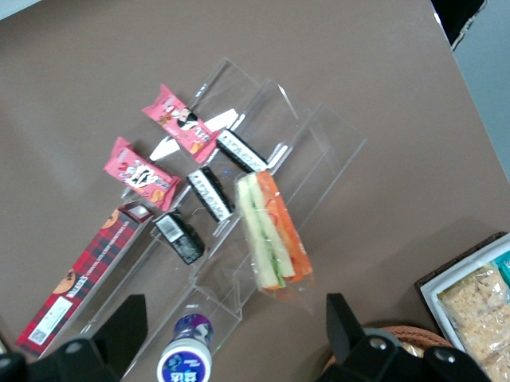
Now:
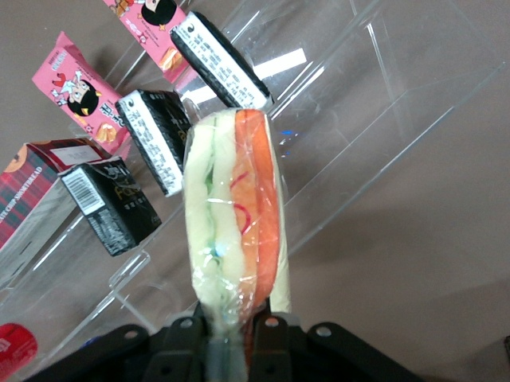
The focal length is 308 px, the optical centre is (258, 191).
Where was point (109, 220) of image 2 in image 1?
[186, 243]
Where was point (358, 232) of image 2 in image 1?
[318, 234]
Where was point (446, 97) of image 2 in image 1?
[351, 147]
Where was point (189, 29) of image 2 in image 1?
[224, 137]
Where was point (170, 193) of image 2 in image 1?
[221, 221]
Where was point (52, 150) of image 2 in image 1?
[129, 210]
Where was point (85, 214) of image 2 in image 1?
[170, 242]
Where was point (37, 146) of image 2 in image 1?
[123, 209]
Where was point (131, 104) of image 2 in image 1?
[196, 177]
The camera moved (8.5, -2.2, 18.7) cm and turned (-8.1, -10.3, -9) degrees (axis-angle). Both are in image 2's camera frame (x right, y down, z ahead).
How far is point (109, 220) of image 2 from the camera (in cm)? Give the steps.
In image 1: (186, 243)
Lens distortion: small
Corrected for the turn = (186, 243) rotated by (8.1, 10.3, 9) degrees = (239, 191)
Parallax in x = 239 - 109 = 130 px
Pixels from centre = 239 - 258 = -19 px
Depth = (focal length · move right - pixels from centre · move ahead) / parallax = (308 · 8.5 - (-19) · 18.7) / 130 = (2618 - (-355.3)) / 130 = 2973.3 / 130 = 22.9 cm
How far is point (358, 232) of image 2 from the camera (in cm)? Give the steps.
In image 1: (318, 234)
Lens distortion: small
Corrected for the turn = (318, 234) rotated by (8.1, 10.3, 9) degrees = (372, 205)
Parallax in y = 205 - 232 = -27 px
Pixels from centre = 205 - 191 = 14 px
Depth = (focal length · move down - pixels from centre · move ahead) / parallax = (308 · (-2.2) - 14 · 18.7) / (-27) = (-677.6 - 261.8) / (-27) = -939.4 / (-27) = 34.8 cm
